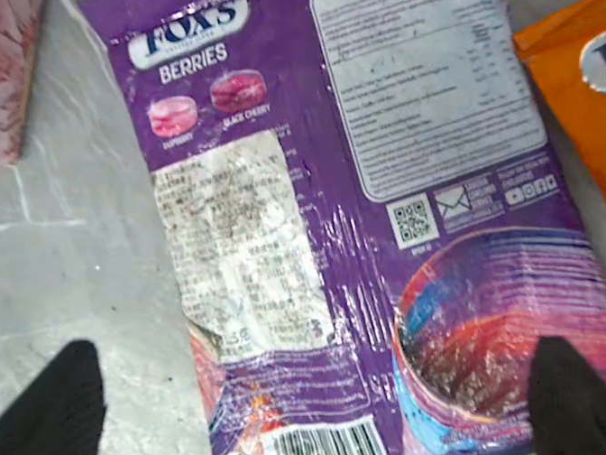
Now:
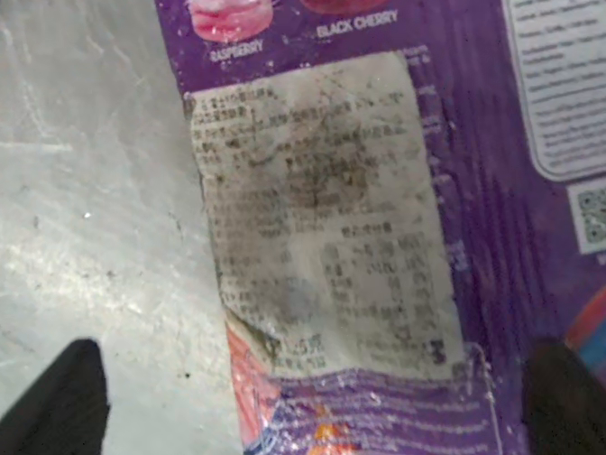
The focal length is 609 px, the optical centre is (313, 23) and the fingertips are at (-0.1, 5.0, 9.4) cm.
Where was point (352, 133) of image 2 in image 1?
[249, 185]
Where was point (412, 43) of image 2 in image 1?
[280, 123]
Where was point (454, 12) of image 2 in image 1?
[304, 101]
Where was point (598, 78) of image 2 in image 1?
[400, 133]
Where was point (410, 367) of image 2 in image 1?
[302, 342]
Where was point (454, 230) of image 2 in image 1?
[317, 242]
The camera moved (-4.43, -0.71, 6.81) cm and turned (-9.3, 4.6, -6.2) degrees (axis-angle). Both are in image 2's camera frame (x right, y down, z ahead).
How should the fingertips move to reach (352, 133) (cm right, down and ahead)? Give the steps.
Match in image 1: (249, 185)
Lens distortion: small
With the camera's turn undone = (249, 185) rotated by (9.3, -4.6, 6.2) degrees = (190, 74)
Shift in x = 190 - 352 = -162 px
Pixels from centre = 190 - 313 = -123 px
Depth = (focal length * move right - pixels from centre * move ahead) / shift = (609 * (-4.43) - (-123) * 6.81) / (-162) = (-2697.87 - (-837.63)) / (-162) = -1860.24 / (-162) = 11.5 cm
Right of the camera = (x - centre x) * depth / focal length = (352 - 313) * 11.5 / 609 = 0.7 cm
Down from the camera = (y - centre y) * depth / focal length = (133 - 23) * 11.5 / 609 = 2.1 cm
From the fingertips = (right, down, depth) - fingertips = (0.7, 2.1, 11.5) - (-0.1, 5.0, 9.4) = (0.8, -2.9, 2.1) cm
Is that point where the fingertips would close? no
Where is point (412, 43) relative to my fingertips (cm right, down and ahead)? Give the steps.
Match in image 1: (280, 123)
Lens distortion: small
With the camera's turn undone = (280, 123) rotated by (9.3, -4.6, 6.2) degrees = (226, 17)
Shift in x = 226 - 412 = -186 px
Pixels from centre = 226 - 313 = -87 px
Depth = (focal length * move right - pixels from centre * move ahead) / shift = (609 * (-4.43) - (-87) * 6.81) / (-186) = (-2697.87 - (-592.47)) / (-186) = -2105.4 / (-186) = 11.3 cm
Right of the camera = (x - centre x) * depth / focal length = (412 - 313) * 11.3 / 609 = 1.8 cm
Down from the camera = (y - centre y) * depth / focal length = (43 - 23) * 11.3 / 609 = 0.4 cm
From the fingertips = (right, down, depth) - fingertips = (1.8, 0.4, 11.3) - (-0.1, 5.0, 9.4) = (1.9, -4.6, 1.9) cm
Is that point where the fingertips would close? no
